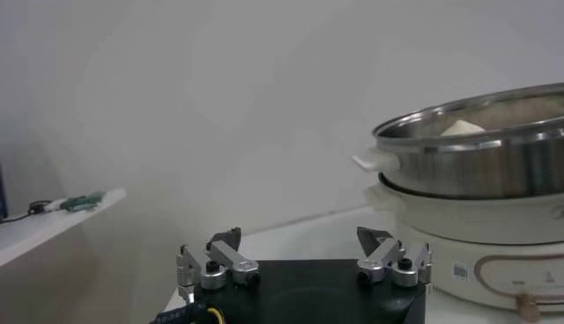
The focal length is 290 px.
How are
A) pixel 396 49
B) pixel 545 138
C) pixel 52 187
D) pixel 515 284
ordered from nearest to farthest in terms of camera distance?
pixel 545 138 < pixel 515 284 < pixel 396 49 < pixel 52 187

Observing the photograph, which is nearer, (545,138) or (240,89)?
(545,138)

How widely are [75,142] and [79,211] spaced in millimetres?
314

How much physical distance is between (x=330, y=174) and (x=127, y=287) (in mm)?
660

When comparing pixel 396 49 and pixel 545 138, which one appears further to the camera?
pixel 396 49

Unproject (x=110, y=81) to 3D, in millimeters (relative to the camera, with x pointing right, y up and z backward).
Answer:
(-411, 204, -692)

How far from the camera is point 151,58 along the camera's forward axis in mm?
677

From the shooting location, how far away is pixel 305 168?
731 millimetres

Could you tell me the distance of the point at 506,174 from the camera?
0.293 meters

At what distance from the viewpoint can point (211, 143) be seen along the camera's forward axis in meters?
0.722

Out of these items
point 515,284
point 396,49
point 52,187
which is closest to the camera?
point 515,284

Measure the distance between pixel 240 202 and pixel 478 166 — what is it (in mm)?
562

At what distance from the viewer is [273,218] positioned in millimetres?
766

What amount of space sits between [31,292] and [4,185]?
32.5 centimetres

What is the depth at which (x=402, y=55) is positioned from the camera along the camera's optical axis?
660 millimetres

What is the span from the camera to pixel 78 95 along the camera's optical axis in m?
0.702

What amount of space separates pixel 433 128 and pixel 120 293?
0.914 m

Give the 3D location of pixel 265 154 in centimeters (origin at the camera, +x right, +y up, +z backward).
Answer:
(-4.1, 3.0, -72.5)

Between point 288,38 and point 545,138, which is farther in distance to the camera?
point 288,38

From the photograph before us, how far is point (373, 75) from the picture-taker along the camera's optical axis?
2.205 ft

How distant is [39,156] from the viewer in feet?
2.429

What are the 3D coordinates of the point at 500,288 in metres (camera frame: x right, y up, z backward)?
(0.245, -0.137, -0.324)

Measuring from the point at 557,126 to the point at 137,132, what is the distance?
2.508 ft
